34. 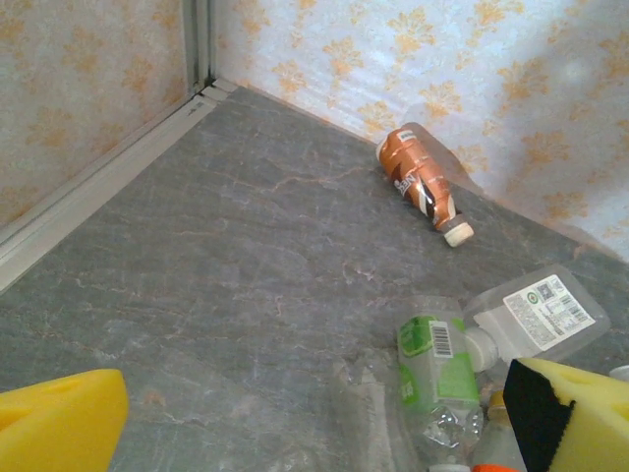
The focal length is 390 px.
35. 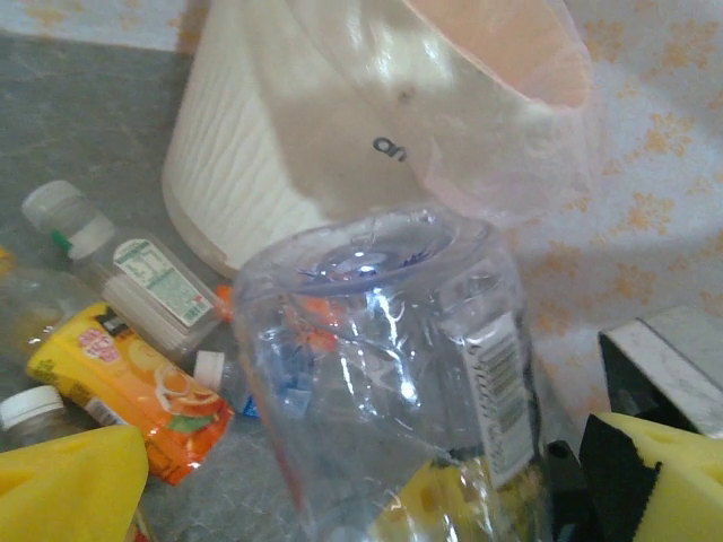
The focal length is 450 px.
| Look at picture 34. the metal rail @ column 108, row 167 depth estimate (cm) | 48.3 |
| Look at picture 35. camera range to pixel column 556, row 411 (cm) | 62.6 |
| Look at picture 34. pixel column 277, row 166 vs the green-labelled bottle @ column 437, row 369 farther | pixel column 277, row 166 |
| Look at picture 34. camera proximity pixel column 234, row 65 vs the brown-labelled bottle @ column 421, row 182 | brown-labelled bottle @ column 421, row 182 |
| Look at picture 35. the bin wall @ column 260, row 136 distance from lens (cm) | 28.8 |
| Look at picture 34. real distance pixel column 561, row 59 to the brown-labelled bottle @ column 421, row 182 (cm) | 19.4 |
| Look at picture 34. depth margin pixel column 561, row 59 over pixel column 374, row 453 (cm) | 12.2 |
